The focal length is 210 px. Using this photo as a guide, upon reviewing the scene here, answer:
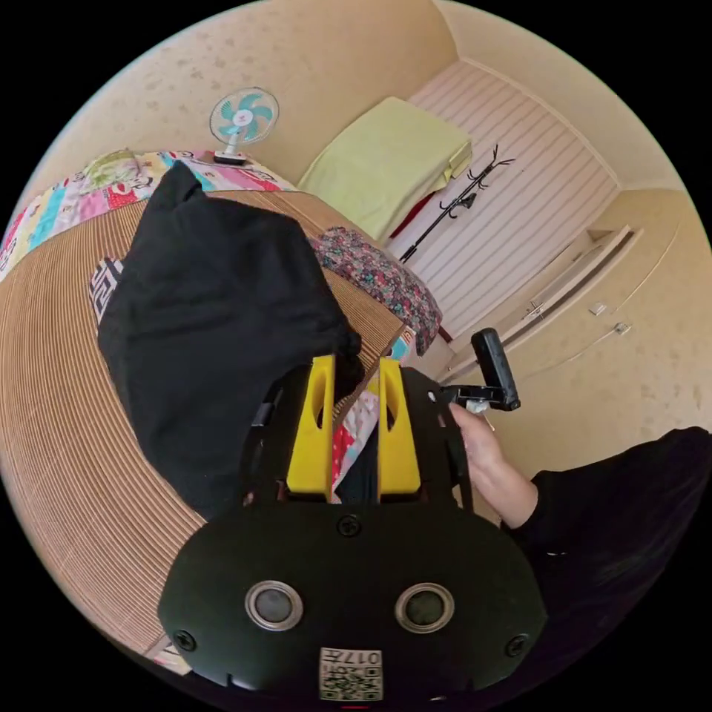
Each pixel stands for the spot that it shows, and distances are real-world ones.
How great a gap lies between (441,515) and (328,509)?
0.107ft

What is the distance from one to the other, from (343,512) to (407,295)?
0.78 meters

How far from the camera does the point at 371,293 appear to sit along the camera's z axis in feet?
2.21

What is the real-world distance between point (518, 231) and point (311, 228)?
1.89 m

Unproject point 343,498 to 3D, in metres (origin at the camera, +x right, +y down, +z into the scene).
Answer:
(-0.035, 0.301, 0.409)

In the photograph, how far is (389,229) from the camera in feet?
5.49

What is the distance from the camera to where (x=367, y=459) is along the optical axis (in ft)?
1.39

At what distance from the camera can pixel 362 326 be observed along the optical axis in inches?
22.11

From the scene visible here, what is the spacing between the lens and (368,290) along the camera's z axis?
0.67 meters

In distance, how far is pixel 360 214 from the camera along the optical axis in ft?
5.22

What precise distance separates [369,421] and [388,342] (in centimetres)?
25.0

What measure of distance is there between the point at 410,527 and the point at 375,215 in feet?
6.65

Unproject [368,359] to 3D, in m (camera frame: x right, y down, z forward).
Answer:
(0.022, -0.009, 0.502)

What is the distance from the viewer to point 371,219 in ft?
5.22

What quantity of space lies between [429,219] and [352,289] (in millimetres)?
1680

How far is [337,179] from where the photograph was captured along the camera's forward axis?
148.1cm

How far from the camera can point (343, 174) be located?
144.7 centimetres

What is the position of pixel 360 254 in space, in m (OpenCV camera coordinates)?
(0.003, -0.408, 0.728)
